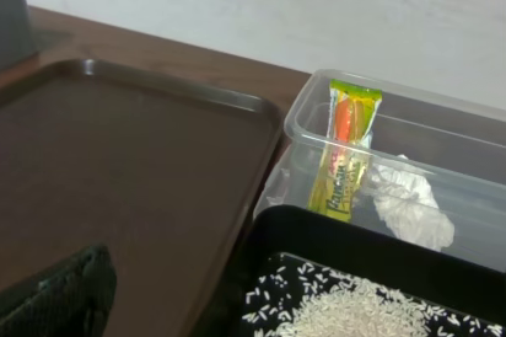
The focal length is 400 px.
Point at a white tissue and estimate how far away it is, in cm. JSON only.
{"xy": [413, 218], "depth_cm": 32.8}
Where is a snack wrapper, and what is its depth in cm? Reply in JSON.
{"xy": [356, 101], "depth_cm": 34.9}
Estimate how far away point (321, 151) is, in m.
0.31
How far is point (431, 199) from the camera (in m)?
0.33
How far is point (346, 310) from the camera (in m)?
0.27
